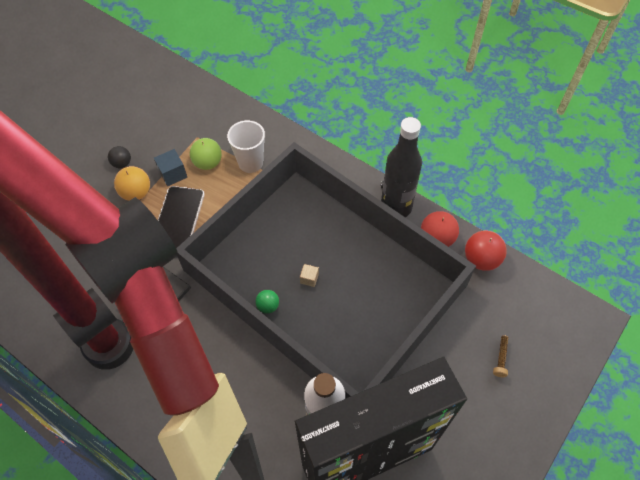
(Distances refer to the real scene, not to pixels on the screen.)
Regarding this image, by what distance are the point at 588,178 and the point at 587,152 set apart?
0.115m

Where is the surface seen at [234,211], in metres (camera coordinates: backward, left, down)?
(-1.112, 0.151, -0.050)

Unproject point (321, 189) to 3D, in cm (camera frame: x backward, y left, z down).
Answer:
(-119.5, -0.3, -9.6)

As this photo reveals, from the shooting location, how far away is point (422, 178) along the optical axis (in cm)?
218.2

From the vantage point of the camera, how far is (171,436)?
0.496 m

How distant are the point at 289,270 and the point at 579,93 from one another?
1740mm

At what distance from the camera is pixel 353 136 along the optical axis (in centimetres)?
227.7

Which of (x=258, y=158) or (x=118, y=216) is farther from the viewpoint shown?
(x=258, y=158)

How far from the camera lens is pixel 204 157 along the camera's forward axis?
1.181 m

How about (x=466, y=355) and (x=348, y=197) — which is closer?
(x=466, y=355)

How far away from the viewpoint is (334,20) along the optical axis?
258.1 centimetres

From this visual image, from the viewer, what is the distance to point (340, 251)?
3.702 feet

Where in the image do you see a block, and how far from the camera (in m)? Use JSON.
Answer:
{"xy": [170, 167], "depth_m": 1.175}

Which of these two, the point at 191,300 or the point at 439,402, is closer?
the point at 439,402

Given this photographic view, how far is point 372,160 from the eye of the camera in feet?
7.291

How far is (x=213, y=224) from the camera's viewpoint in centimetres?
108.0

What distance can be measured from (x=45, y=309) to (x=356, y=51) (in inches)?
69.58

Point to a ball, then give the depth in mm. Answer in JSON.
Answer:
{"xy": [267, 301], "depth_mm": 1039}

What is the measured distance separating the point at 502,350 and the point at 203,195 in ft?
1.977
